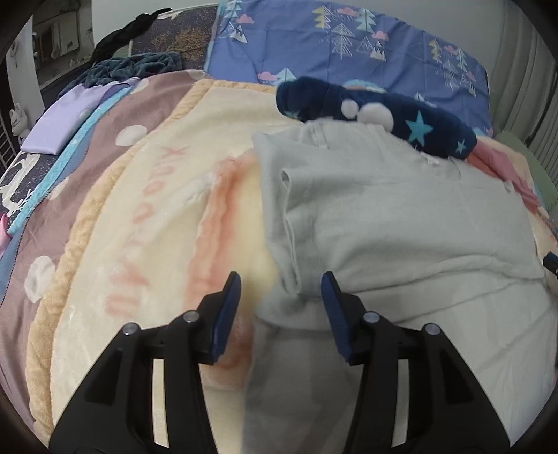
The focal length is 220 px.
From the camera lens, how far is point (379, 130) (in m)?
0.25

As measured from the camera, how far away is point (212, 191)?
0.18 m

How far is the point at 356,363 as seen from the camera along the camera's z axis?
0.204 feet

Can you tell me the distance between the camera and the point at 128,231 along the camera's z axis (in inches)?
6.51

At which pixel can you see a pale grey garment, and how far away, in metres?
(383, 209), 0.167 metres

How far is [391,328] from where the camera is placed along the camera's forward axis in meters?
0.07

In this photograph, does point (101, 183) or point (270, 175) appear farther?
point (101, 183)

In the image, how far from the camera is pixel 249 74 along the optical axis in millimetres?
645

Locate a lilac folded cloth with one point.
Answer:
[66,122]

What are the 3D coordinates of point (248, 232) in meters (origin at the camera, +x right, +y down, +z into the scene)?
(-0.022, 0.008, 0.158)

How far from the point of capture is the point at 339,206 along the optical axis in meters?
0.16

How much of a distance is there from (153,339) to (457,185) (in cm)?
34.5

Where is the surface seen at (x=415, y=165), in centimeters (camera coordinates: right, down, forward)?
(17.5, -7.2, 22.5)

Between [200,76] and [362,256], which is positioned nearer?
[362,256]

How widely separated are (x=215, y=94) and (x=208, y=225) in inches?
15.89

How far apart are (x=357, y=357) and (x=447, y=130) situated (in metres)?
0.38

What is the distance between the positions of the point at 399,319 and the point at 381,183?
0.430 feet

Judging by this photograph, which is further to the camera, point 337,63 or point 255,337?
point 337,63

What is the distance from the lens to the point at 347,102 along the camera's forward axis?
276 millimetres
